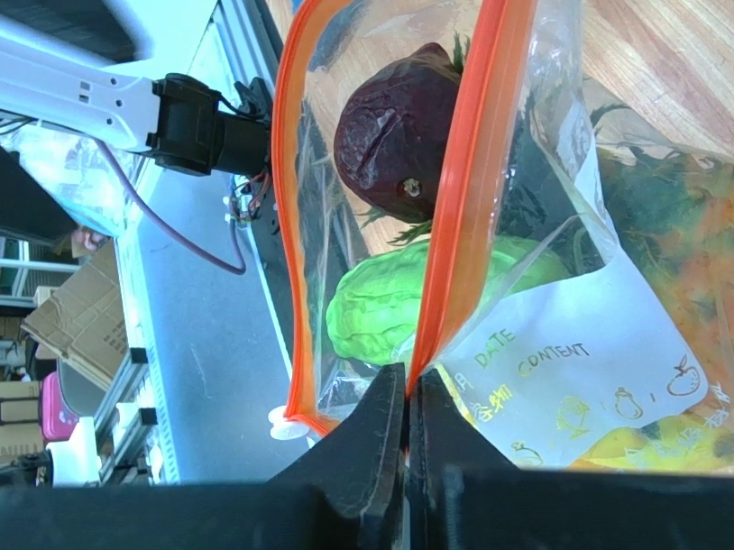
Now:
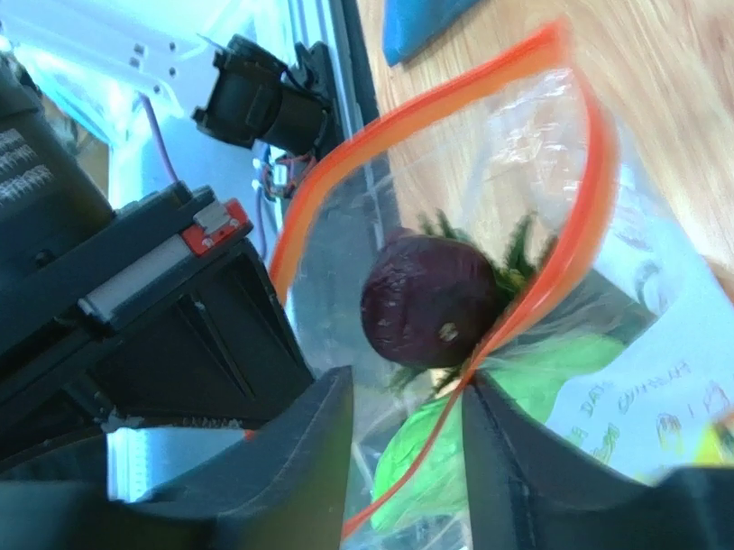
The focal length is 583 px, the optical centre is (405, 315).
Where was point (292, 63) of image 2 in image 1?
[234, 99]
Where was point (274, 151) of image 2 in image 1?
[237, 182]
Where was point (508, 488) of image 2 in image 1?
on the gripper
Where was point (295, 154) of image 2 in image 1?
[252, 176]
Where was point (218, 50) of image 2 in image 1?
[155, 81]
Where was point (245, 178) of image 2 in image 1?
[220, 217]
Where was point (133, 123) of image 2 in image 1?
[127, 213]
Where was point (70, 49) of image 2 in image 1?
[20, 106]
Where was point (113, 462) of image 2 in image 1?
hidden
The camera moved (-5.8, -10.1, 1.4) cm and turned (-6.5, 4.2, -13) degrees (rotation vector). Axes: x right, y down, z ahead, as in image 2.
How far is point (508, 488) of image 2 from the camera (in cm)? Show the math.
Match in image 1: it moves with the camera, so can't triangulate
Depth by eye ≈ 8.2 cm
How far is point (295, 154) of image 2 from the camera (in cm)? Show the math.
Match in image 1: (252, 176)
Lens distortion: small
Corrected for the turn = (252, 176) rotated by (6.5, -4.2, 13) degrees = (244, 62)
Parallax in y = 62 - 154 = -92 px
Pixels from centre = 62 - 315 = -253 px
Depth = (focal length · move down - pixels from centre · move ahead) / parallax = (583 · (-10.1) - (-253) · 1.4) / (-92) = (-5888.3 - (-354.2)) / (-92) = -5534.1 / (-92) = 60.2 cm
